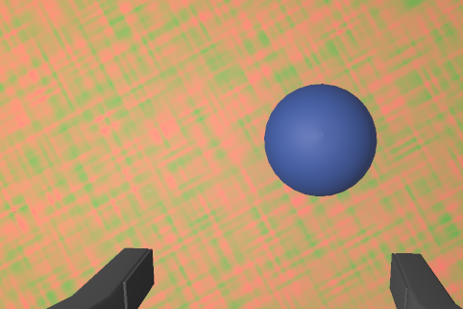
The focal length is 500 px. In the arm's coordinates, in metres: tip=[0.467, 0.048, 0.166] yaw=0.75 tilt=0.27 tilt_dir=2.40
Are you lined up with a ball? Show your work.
Ball: pixel (320, 140)
Spot straight below the gripper: (297, 223)
Offset right in the image ≈ 0.015 m
Offset up in the image ≈ 0.049 m
Image right, in the arm's axes = (cos(yaw), sin(yaw)) = (cos(0.75), sin(0.75)) = (0.732, 0.682)
Image up, in the arm's axes = (-sin(yaw), cos(yaw)) = (-0.682, 0.732)
Move = offset right × image right + offset up × image up = 0.015 × (0.732, 0.682) + 0.049 × (-0.682, 0.732) = (-0.022, 0.046) m
New position = tip + move = (0.467, 0.048) + (-0.022, 0.046) = (0.445, 0.094) m
Distance to move = √((-0.022)² + 0.046²) = 0.051 m
Lined up (within 0.02 m)? 0.051 ≥ 0.02, so no
